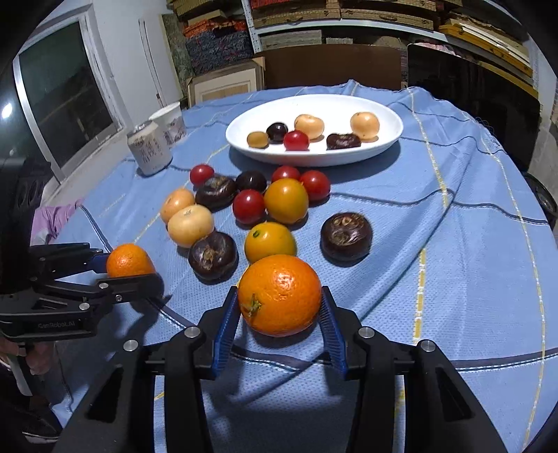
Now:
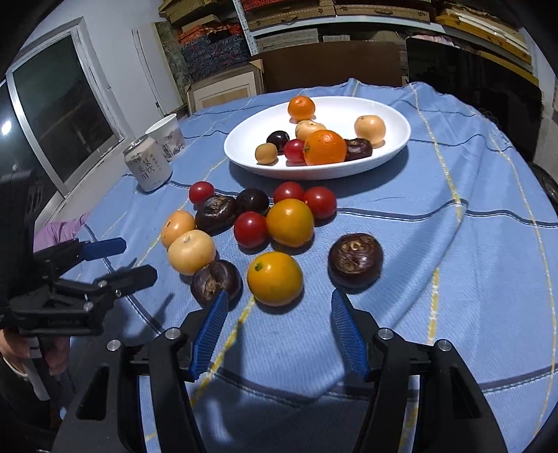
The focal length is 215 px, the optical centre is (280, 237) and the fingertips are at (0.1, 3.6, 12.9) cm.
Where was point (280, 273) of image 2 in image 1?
[276, 241]
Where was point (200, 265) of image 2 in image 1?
[199, 236]
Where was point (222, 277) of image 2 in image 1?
[220, 246]
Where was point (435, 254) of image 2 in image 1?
[421, 236]
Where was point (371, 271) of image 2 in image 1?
[361, 244]
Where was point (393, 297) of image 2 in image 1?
[381, 271]
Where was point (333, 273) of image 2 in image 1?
[326, 245]
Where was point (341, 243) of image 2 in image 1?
[333, 219]
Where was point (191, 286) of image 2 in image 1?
[189, 257]
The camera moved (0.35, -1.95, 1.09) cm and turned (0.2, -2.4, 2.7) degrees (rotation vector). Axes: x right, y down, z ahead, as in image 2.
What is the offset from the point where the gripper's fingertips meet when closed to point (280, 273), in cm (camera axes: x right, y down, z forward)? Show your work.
In image 1: (276, 241)
Lens distortion: small
With the camera's turn undone = (276, 241) rotated by (-0.2, 2.4, -2.7) degrees = (285, 242)
Disparity in y = 242 − 273 = -31 px
Pixels from centre = 242 − 237 = 5 px
Depth = (focal length × move down − pixels from centre × move ahead) ÷ disparity = (215 × (-1.95) − 5 × 1.09) ÷ (-31) = (-419.25 − 5.45) ÷ (-31) = -424.7 ÷ (-31) = 13.7 cm
Right of the camera = (x − centre x) × depth ÷ focal length = (280 − 280) × 13.7 ÷ 215 = 0.0 cm
Down from the camera = (y − centre y) × depth ÷ focal length = (273 − 237) × 13.7 ÷ 215 = 2.3 cm
Offset = (right, down, depth) − fingertips = (0.0, 2.3, 13.7) − (0.1, 3.6, 12.9) = (-0.1, -1.3, 0.8) cm
Between the fingers? maybe
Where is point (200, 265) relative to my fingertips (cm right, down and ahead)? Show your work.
In image 1: (199, 236)
Lens distortion: small
With the camera's turn undone = (199, 236) rotated by (-0.2, 2.4, -2.7) degrees = (209, 240)
Disparity in y = 240 − 265 = -25 px
Pixels from centre = 240 − 237 = 3 px
Depth = (focal length × move down − pixels from centre × move ahead) ÷ disparity = (215 × (-1.95) − 3 × 1.09) ÷ (-25) = (-419.25 − 3.27) ÷ (-25) = -422.52 ÷ (-25) = 16.9 cm
Right of the camera ≈ -6.6 cm
Down from the camera ≈ 2.3 cm
Offset = (right, down, depth) − fingertips = (-6.6, 2.3, 16.9) − (0.1, 3.6, 12.9) = (-6.7, -1.3, 4.0) cm
Between the fingers? no
